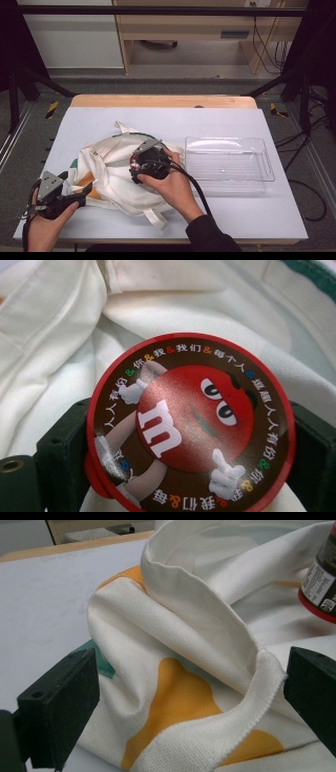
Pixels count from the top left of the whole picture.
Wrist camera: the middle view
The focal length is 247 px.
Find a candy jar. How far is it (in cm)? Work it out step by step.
Pixel: (190, 431)
Edge pixels: (87, 432), (293, 432)
Size in the image = 293 − 87 = 206 px
Real size ≈ 6.6 cm
Depth = focal length × real size ÷ size in the image = 247 × 6.6 ÷ 206 = 7.9 cm
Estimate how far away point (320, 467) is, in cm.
6.9
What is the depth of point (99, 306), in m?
0.191
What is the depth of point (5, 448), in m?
0.149
